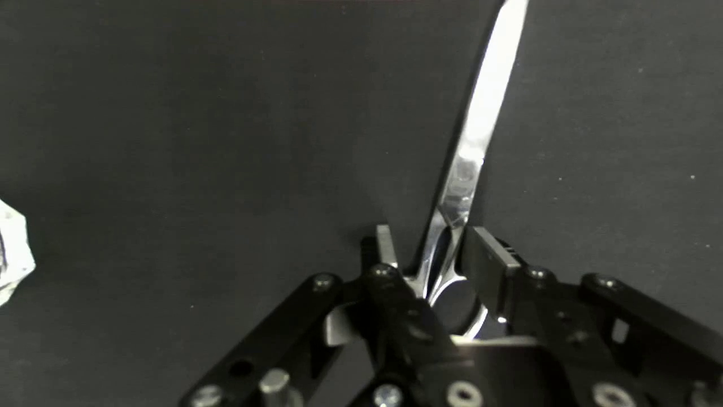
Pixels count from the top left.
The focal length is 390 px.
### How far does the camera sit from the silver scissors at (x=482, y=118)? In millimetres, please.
Its depth is about 154 mm.

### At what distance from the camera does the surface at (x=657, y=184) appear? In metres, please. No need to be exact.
0.16 m or so.

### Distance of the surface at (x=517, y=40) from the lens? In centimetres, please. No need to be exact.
The depth is 15 cm.

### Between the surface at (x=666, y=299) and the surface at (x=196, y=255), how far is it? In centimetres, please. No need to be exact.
approx 21 cm

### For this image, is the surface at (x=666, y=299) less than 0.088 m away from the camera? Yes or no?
No

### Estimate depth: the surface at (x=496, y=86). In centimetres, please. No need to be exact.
15 cm.

